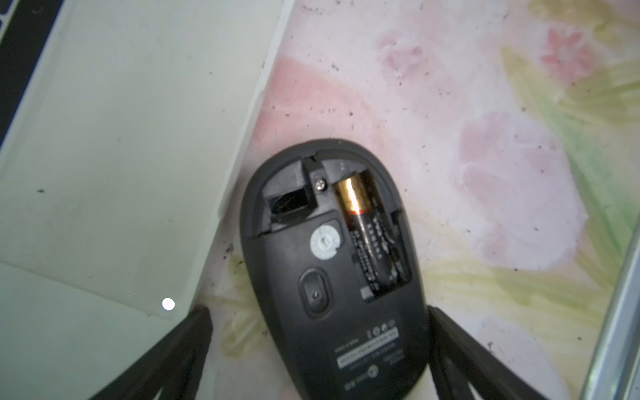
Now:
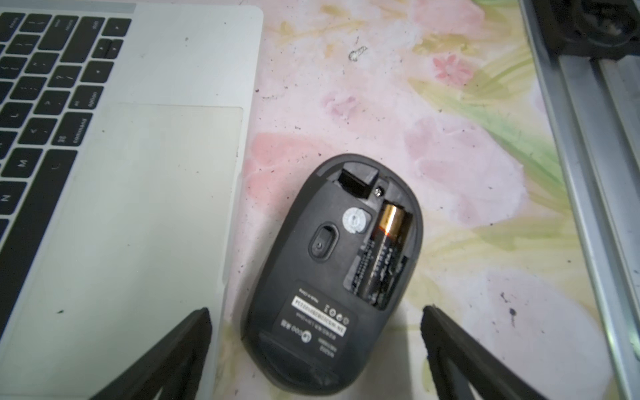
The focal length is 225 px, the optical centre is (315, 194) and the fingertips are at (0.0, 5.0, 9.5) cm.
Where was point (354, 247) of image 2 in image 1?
[346, 262]
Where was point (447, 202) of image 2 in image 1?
[478, 228]
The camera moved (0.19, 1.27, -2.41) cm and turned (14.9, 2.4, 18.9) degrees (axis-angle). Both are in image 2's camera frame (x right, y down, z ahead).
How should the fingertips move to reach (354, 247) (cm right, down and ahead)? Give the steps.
Same point in image 1: (346, 262)
Lens distortion: small
Without the rotation = (346, 262) rotated by (-14.9, -2.4, -18.9) degrees = (372, 317)
Disparity in y = 317 - 247 = 70 px
Pixels from centre = 317 - 194 = 123 px
Depth = (focal length × move down - pixels from centre × move ahead) / disparity = (225 × 1.27 - 123 × (-2.41)) / 70 = (285.75 - (-296.43)) / 70 = 582.18 / 70 = 8.3 cm
Right of the camera ≈ 1.4 cm
Down from the camera ≈ 1.8 cm
From the fingertips = (right, down, depth) - fingertips = (1.4, 1.8, 8.3) - (0.0, 5.0, 9.5) = (1.4, -3.2, -1.2) cm
Between the fingers? no
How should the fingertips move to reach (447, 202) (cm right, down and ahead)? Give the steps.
Same point in image 1: (478, 228)
Lens distortion: small
Without the rotation = (478, 228) rotated by (-14.9, -2.4, -18.9) degrees = (482, 232)
Disparity in x = 482 - 447 = 35 px
Pixels from centre = 482 - 315 = 167 px
Depth = (focal length × move right - pixels from centre × move ahead) / disparity = (225 × 0.19 - 167 × (-2.41)) / 35 = (42.75 - (-402.47)) / 35 = 445.22 / 35 = 12.7 cm
Right of the camera = (x - centre x) × depth / focal length = (447 - 315) × 12.7 / 225 = 7.5 cm
Down from the camera = (y - centre y) × depth / focal length = (202 - 194) × 12.7 / 225 = 0.5 cm
From the fingertips = (right, down, depth) - fingertips = (7.5, 0.5, 12.7) - (0.0, 5.0, 9.5) = (7.5, -4.5, 3.2) cm
Between the fingers? no
